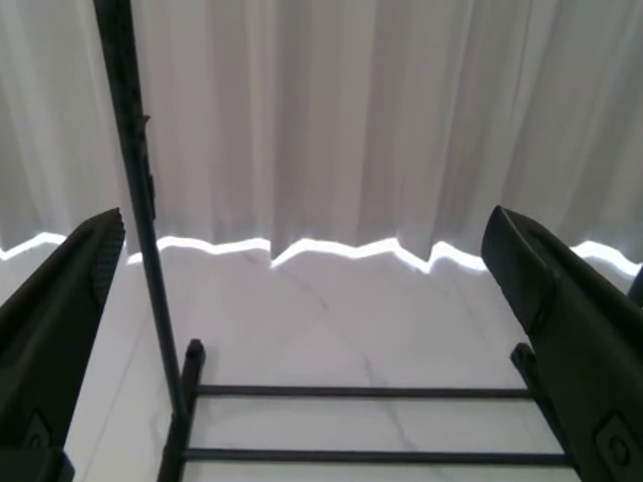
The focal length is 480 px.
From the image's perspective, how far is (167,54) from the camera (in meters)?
1.118

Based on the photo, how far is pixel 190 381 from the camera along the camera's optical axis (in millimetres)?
948

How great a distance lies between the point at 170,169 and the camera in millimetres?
1288

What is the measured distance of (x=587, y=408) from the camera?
0.502 ft

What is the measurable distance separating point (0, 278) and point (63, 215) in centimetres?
24.7

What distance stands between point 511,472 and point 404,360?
0.297m

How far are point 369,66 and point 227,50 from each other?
0.348 m

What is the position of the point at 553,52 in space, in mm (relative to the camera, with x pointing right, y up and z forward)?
(547, 448, 1177)

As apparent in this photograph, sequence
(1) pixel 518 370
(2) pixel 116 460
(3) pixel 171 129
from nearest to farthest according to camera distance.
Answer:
(2) pixel 116 460, (1) pixel 518 370, (3) pixel 171 129

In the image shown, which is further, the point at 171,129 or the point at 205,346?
the point at 171,129

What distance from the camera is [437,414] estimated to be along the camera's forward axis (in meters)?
0.953

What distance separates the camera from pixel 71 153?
1218mm

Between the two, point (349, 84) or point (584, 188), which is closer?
point (349, 84)

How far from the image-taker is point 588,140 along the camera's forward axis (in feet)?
4.267

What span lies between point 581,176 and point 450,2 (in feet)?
1.986

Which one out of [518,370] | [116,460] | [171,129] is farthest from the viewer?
[171,129]

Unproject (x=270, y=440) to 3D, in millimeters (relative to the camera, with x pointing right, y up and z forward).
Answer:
(-95, -371, 872)

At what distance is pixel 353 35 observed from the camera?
1.123 m

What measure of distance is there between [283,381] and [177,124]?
71.3 centimetres

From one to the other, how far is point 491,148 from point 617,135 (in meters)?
0.328

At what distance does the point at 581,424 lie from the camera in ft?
0.508

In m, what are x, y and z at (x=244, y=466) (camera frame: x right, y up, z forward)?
(-0.135, -0.397, 0.818)
